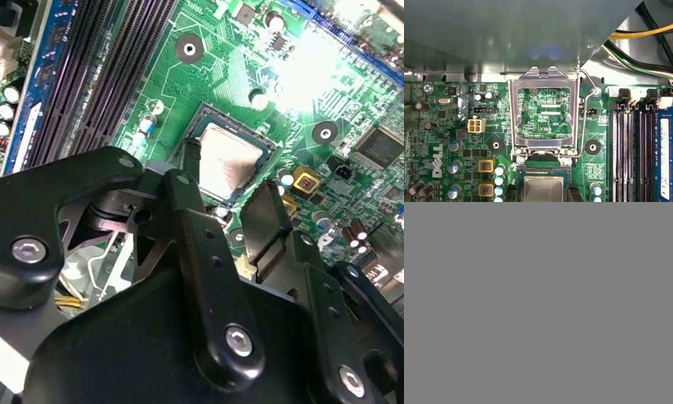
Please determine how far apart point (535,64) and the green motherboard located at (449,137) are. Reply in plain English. The estimated distance from the green motherboard located at (449,137) to point (535,64) is 90 mm.
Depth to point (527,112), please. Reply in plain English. The z-distance from the camera to point (527,112) is 178 mm.
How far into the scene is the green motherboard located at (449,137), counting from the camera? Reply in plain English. Measured from the camera, the green motherboard located at (449,137) is 176 mm away.
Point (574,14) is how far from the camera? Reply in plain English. The camera depth at point (574,14) is 79 mm.
